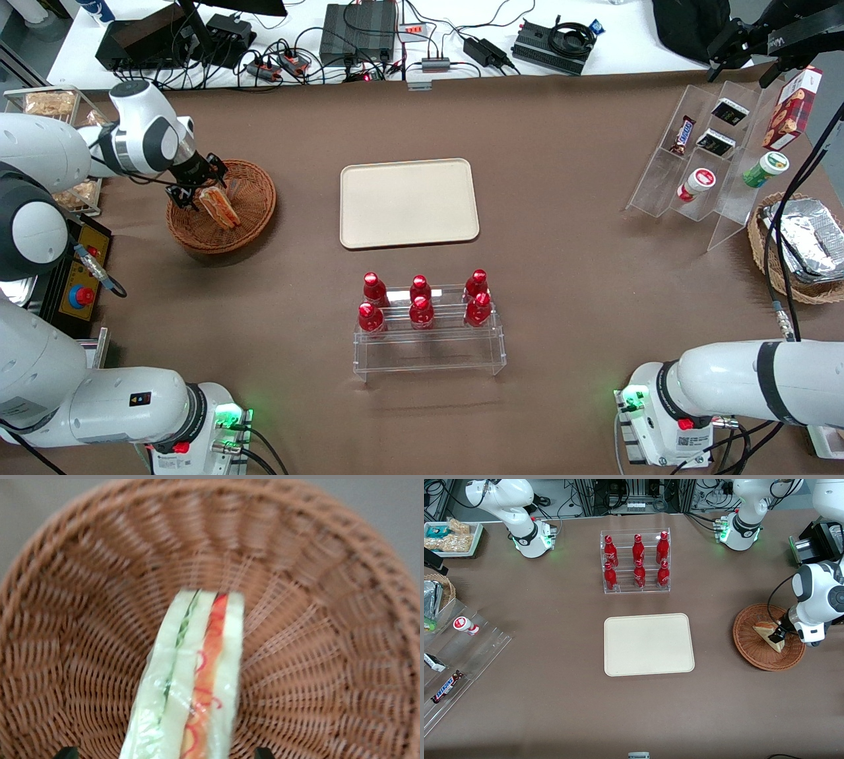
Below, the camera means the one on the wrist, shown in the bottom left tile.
Operator: Report the horizontal and vertical correction that brings the gripper in line with the sandwich located at (185, 722). I need it in centimetres. Return JSON. Count left and down as positive.
Robot: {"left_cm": -0.9, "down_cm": -2.4}
